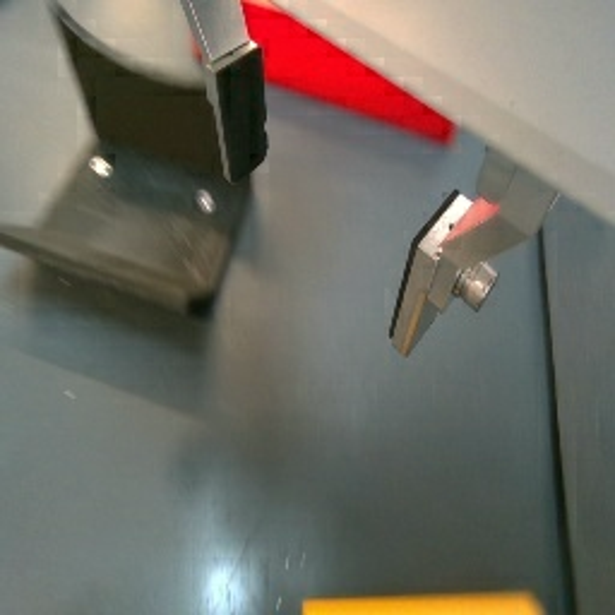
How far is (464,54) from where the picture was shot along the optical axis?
0.065m

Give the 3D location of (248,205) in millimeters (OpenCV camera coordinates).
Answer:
(-37, -54, 264)

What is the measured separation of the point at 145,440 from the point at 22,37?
0.308 metres

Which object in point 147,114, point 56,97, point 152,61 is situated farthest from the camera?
point 152,61

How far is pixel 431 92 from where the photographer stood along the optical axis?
0.072 m

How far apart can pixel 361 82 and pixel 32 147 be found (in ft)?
0.825

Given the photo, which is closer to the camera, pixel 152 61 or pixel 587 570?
pixel 587 570

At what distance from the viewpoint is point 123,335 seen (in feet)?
0.706

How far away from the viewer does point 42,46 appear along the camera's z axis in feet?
1.051

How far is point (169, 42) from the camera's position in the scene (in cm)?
33.9

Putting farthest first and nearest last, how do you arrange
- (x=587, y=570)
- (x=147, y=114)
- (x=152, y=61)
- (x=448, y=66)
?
(x=152, y=61) → (x=147, y=114) → (x=587, y=570) → (x=448, y=66)

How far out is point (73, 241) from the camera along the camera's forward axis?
0.760ft

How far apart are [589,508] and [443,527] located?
2.77 inches

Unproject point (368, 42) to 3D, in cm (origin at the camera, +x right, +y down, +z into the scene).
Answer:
(1.4, -4.1, 7.6)

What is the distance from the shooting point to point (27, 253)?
0.192 metres

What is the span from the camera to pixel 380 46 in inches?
2.95

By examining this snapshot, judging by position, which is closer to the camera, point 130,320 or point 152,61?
point 130,320

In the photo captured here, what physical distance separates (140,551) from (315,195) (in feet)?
0.648

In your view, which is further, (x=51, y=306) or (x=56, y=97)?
(x=56, y=97)

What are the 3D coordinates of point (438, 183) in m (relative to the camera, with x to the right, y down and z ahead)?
(0.107, -0.072, 0.290)

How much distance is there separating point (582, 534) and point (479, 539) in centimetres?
4.7

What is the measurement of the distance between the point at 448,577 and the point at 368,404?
0.072 metres

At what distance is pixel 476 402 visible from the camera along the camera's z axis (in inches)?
8.50
